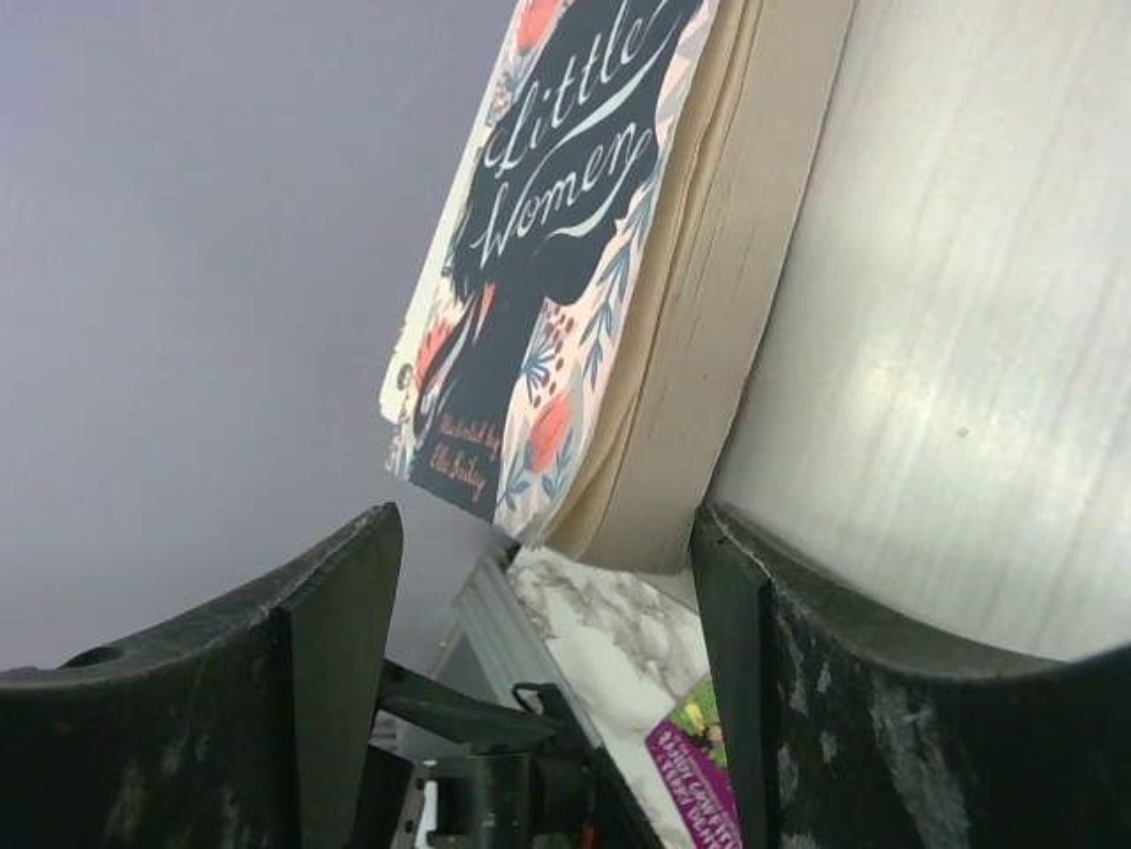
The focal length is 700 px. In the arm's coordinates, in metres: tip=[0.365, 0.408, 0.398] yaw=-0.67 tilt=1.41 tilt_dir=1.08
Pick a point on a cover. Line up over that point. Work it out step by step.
Cover: at (532, 283)
Where the gripper would land: (543, 520)
Offset right in the picture ≈ -0.001 m
Offset up in the picture ≈ 0.063 m
Picture right, in the arm's axes = (cos(yaw), sin(yaw)) = (cos(-0.67), sin(-0.67)) = (0.784, -0.621)
Picture up, in the arm's axes = (-sin(yaw), cos(yaw)) = (0.621, 0.784)
Move = offset right × picture right + offset up × picture up = -0.001 × (0.784, -0.621) + 0.063 × (0.621, 0.784) = (0.038, 0.050) m
Goal = tip + move = (0.365, 0.408) + (0.038, 0.050) = (0.403, 0.458) m
Distance to move = √(0.038² + 0.050²) = 0.063 m
Lined up already (within 0.02 m)? 0.063 ≥ 0.02, so no
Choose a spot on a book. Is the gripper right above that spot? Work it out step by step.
Book: at (575, 349)
Where the gripper would land: (543, 520)
Offset right in the picture ≈ 0.018 m
Offset up in the picture ≈ 0.032 m
Picture right, in the arm's axes = (cos(yaw), sin(yaw)) = (cos(-0.67), sin(-0.67)) = (0.784, -0.621)
Picture up, in the arm's axes = (-sin(yaw), cos(yaw)) = (0.621, 0.784)
Move = offset right × picture right + offset up × picture up = 0.018 × (0.784, -0.621) + 0.032 × (0.621, 0.784) = (0.034, 0.014) m
Goal = tip + move = (0.365, 0.408) + (0.034, 0.014) = (0.399, 0.422) m
Distance to move = √(0.034² + 0.014²) = 0.037 m
Lined up (within 0.02 m)? 0.037 ≥ 0.02, so no
